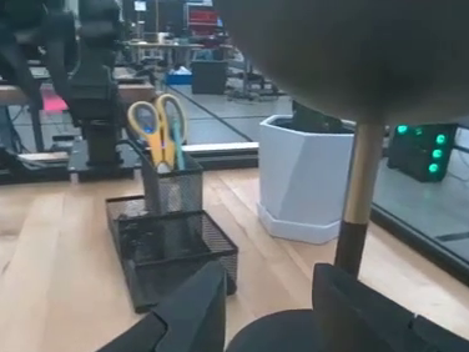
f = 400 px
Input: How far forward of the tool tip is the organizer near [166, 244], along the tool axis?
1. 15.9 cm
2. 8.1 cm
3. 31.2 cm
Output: 3
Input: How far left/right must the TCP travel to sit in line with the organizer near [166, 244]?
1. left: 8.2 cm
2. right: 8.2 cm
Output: 1
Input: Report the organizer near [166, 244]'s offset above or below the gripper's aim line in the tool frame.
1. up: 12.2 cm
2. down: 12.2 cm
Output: 2
